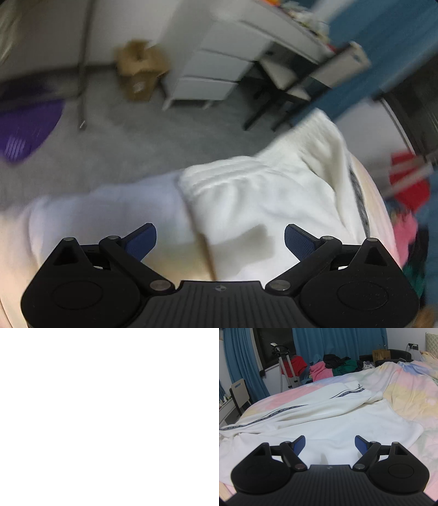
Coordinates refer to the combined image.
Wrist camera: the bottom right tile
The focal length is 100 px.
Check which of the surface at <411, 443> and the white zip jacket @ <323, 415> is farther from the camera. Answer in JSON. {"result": "white zip jacket @ <323, 415>"}
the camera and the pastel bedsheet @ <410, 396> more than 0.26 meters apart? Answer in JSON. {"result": true}
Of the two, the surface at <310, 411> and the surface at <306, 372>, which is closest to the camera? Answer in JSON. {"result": "surface at <310, 411>"}
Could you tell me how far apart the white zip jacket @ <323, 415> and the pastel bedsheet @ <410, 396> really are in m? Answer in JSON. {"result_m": 0.394}
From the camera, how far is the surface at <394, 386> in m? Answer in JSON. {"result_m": 0.417}
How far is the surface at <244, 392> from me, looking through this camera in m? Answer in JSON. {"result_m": 1.097}
